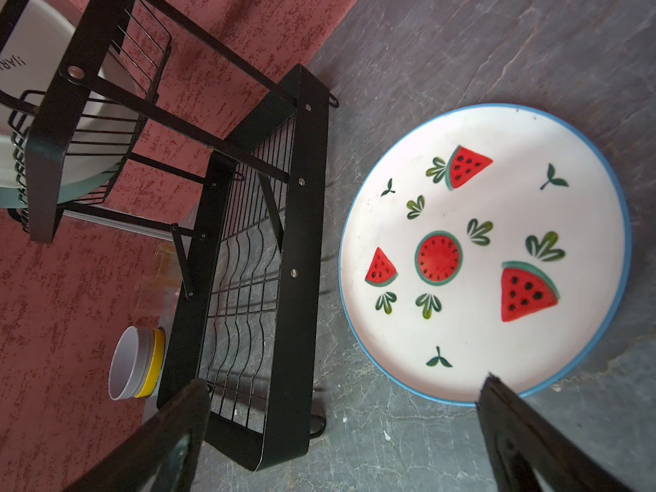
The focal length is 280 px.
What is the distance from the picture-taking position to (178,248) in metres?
0.460

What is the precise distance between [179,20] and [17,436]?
2.691 ft

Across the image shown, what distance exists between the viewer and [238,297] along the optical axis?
0.432 meters

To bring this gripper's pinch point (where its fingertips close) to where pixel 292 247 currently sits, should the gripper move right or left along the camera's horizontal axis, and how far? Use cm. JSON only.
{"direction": "left", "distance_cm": 3.8}

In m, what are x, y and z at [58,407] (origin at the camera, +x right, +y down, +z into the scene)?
(-0.595, 0.335, 0.647)

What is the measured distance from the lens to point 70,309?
720mm

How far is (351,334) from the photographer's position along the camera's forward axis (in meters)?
0.275

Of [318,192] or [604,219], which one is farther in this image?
[318,192]

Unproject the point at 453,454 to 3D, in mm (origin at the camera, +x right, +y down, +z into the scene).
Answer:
(85, 132, 186)

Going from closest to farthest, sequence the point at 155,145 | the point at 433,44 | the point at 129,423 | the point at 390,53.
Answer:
the point at 433,44
the point at 390,53
the point at 155,145
the point at 129,423

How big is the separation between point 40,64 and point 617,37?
445mm

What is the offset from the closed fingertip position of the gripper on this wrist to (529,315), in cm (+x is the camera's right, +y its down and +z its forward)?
(11.9, -0.9, 6.8)

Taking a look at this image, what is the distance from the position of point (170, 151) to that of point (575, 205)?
75.0 centimetres

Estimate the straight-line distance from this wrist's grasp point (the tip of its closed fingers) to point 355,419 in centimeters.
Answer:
18.4

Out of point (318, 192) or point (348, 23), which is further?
point (348, 23)

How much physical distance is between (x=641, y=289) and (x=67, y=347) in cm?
97.9

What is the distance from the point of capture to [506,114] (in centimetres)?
18.8

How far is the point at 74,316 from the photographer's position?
719 millimetres

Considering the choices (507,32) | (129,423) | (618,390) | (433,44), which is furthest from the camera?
(129,423)

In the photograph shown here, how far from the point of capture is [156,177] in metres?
0.743

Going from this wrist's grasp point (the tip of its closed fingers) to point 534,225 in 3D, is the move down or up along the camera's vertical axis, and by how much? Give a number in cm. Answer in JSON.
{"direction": "up", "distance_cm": 6.1}

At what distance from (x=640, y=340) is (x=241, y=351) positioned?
41.0cm

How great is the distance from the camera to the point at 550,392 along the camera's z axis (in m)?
0.156

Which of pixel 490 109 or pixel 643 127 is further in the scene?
pixel 490 109

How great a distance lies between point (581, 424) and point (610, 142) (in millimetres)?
153

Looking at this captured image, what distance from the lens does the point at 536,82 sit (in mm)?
197

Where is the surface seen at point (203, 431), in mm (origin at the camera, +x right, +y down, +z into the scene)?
(-42, 59, 97)
